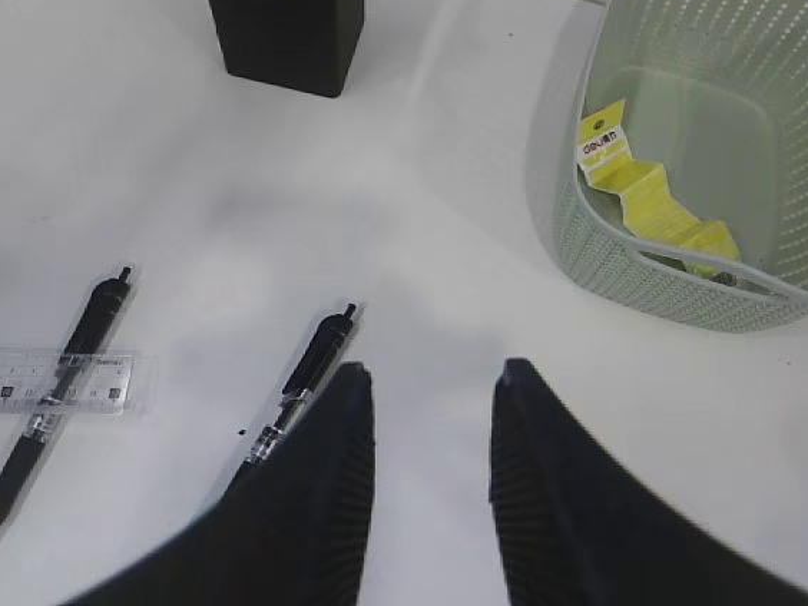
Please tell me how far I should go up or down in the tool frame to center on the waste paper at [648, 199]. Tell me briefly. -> The gripper should go 8.2 centimeters down.
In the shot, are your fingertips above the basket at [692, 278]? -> No.
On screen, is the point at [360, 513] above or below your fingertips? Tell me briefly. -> The point at [360, 513] appears below the fingertips in the image.
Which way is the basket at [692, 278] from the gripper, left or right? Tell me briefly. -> Right, I think.
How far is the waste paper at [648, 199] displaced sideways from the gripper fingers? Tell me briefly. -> That's 13.6 centimeters to the right.
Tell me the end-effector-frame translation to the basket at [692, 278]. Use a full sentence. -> Shift 12.6 centimeters to the right, 8.1 centimeters down and 18.7 centimeters forward.
